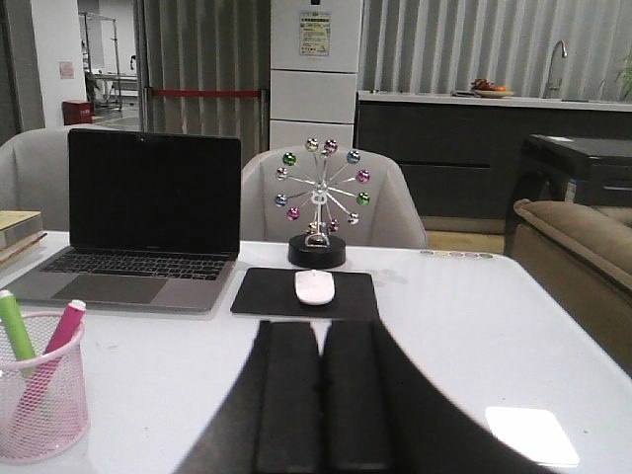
I'd like the distance from the camera to the surface at 559,164. Use centimetres. -> 188.3 centimetres
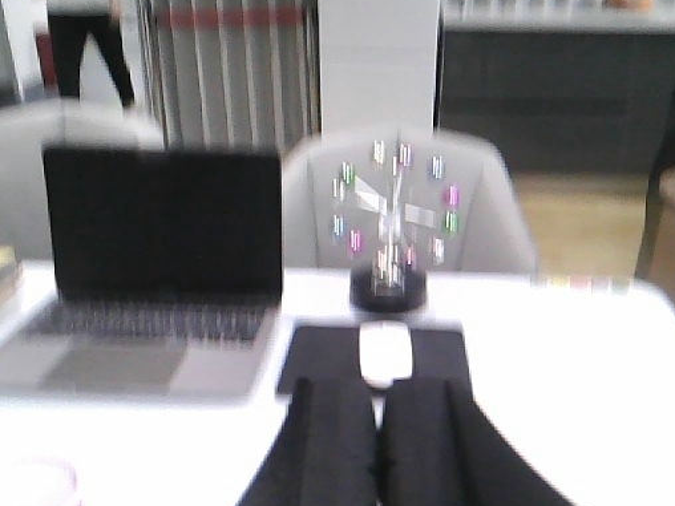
I'd like the distance from the camera to the surface at 217,505. Use centimetres. -> 56.3 centimetres
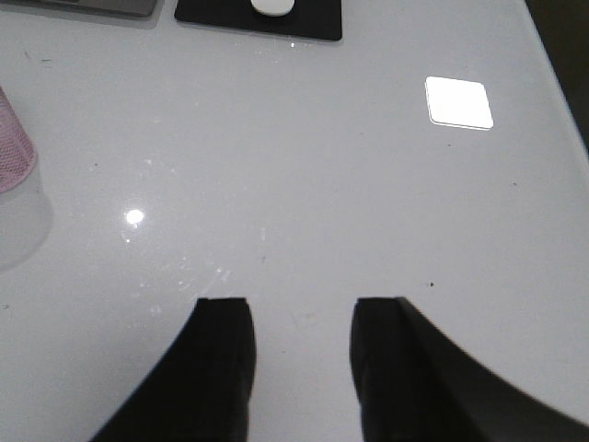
I'd like the distance from the camera to the surface at 90,373. Use centimetres. -> 33.0 centimetres
